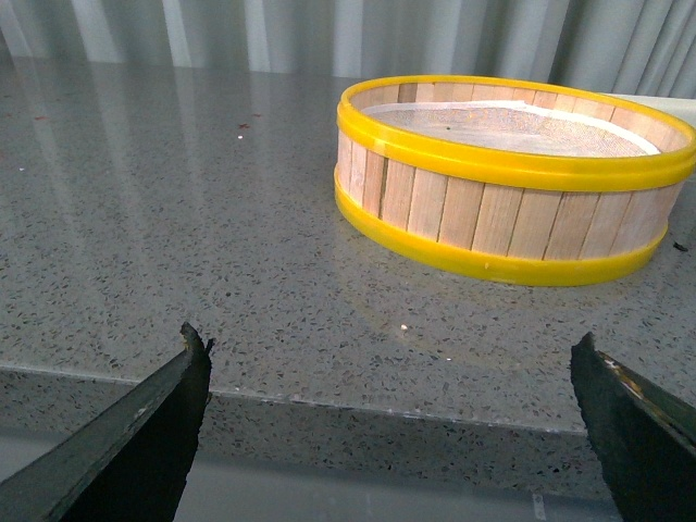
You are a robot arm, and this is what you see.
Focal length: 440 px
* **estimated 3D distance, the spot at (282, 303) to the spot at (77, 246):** 12.7 cm
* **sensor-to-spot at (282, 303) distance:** 20.3 cm
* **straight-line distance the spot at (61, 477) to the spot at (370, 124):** 20.6 cm
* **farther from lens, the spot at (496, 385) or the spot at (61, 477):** The spot at (496, 385)
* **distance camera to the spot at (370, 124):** 23.0 cm
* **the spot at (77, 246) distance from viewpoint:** 23.8 cm
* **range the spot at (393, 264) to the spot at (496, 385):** 9.0 cm
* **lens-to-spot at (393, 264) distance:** 23.7 cm
